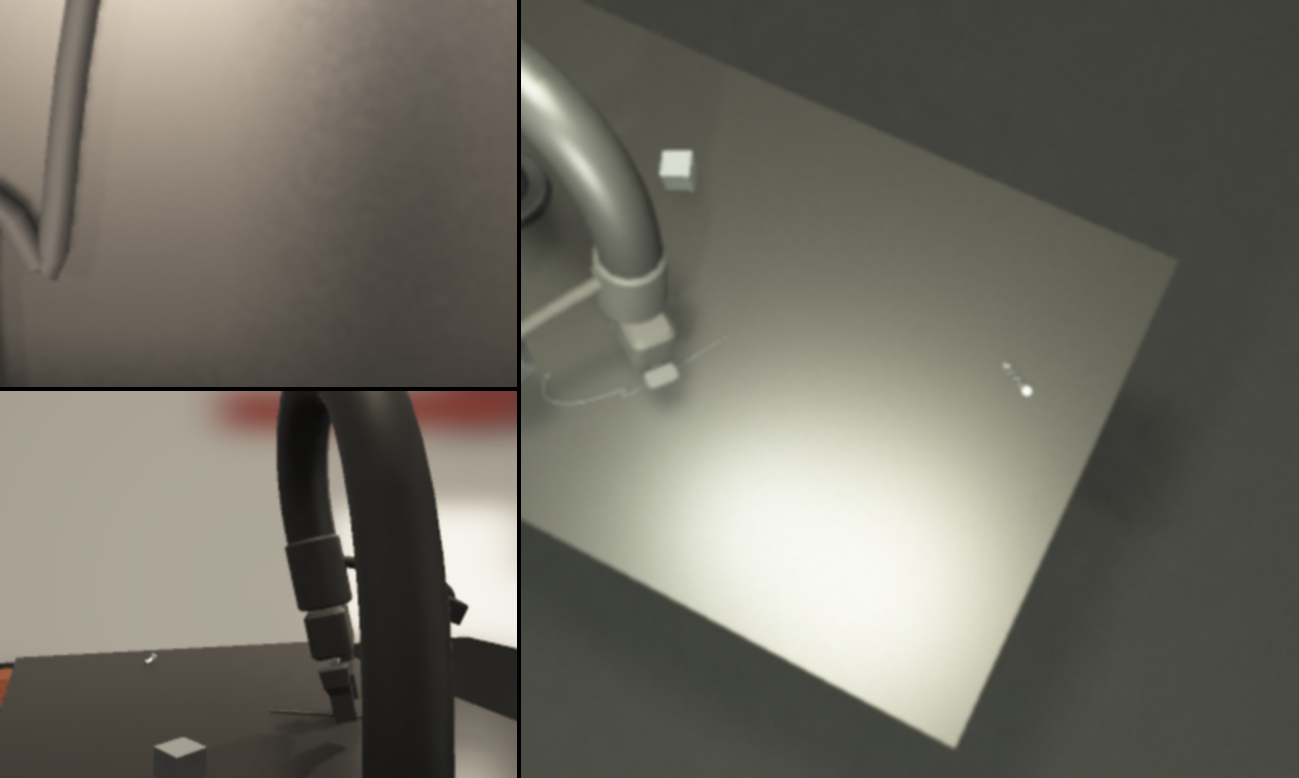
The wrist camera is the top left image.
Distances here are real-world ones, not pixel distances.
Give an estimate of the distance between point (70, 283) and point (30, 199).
The distance of point (70, 283) from point (30, 199) is about 0.011 meters.

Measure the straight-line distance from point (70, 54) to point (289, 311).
Going straight from point (70, 54) to point (289, 311) covers 0.038 meters.

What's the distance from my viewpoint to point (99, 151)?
The distance between the camera and point (99, 151) comes out to 0.131 meters.

